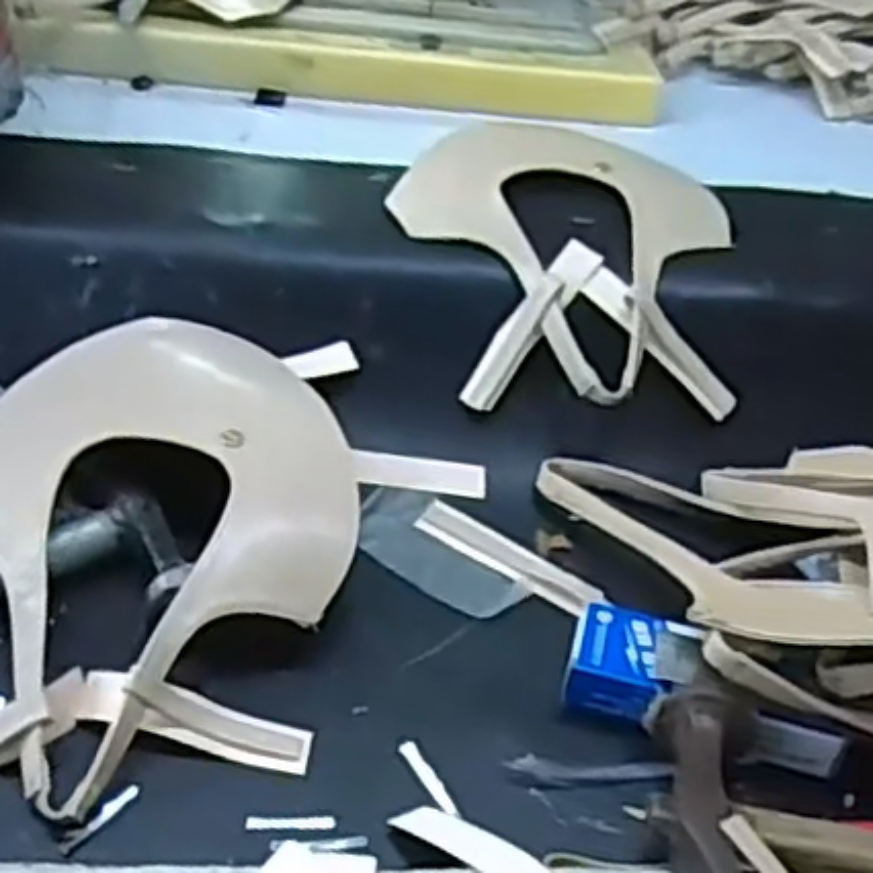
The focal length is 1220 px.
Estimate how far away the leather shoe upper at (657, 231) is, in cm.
62.9
